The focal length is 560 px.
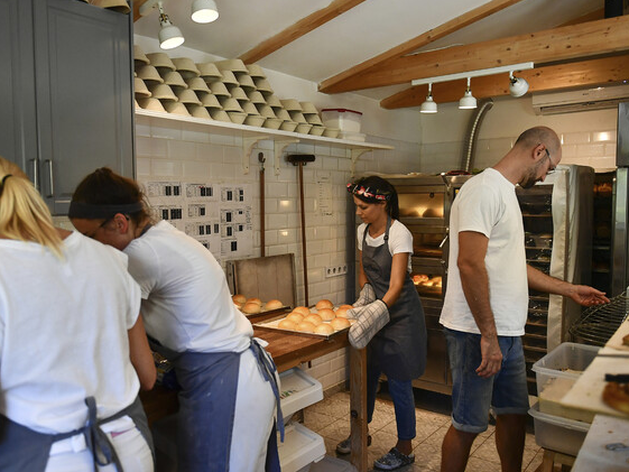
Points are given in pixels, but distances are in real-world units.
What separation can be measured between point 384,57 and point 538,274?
7.30 feet

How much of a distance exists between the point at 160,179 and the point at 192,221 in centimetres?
37

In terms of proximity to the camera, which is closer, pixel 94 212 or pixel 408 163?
pixel 94 212

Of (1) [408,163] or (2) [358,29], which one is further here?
(1) [408,163]

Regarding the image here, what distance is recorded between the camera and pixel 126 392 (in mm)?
1574

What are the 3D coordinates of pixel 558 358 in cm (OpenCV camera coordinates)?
(98, 49, 229)

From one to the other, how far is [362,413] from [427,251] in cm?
197

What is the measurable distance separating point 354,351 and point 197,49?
217cm

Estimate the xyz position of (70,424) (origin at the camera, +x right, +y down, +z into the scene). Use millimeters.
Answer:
(-632, 487, 1409)

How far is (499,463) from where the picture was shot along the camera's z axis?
147 inches

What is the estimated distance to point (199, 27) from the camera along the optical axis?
3.39m

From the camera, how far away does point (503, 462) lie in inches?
116

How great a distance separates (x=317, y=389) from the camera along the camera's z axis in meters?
2.83

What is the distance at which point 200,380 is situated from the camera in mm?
2065

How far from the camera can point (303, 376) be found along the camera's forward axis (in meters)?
2.93

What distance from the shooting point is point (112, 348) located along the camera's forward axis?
1.52 m

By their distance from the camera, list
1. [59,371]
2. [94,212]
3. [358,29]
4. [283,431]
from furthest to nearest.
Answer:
[358,29] → [283,431] → [94,212] → [59,371]

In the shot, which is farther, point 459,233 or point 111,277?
point 459,233

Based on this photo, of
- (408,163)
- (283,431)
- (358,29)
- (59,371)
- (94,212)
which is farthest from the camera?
(408,163)

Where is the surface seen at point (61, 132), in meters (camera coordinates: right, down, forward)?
(-1.10, -0.45, 2.38)

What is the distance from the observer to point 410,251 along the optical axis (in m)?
3.54

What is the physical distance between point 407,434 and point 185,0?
3.01m

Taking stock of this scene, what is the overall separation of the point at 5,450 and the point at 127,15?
2.03 m
